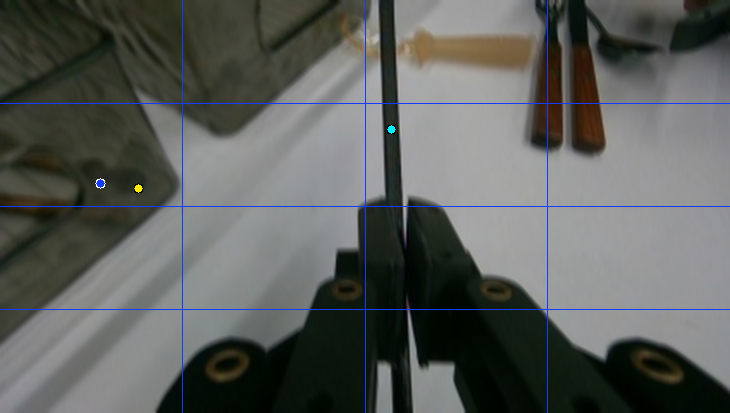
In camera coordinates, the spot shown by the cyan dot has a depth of 11 cm.
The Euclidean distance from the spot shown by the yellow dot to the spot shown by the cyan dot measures 11 cm.
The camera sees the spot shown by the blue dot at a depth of 13 cm.
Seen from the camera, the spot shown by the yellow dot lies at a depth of 15 cm.
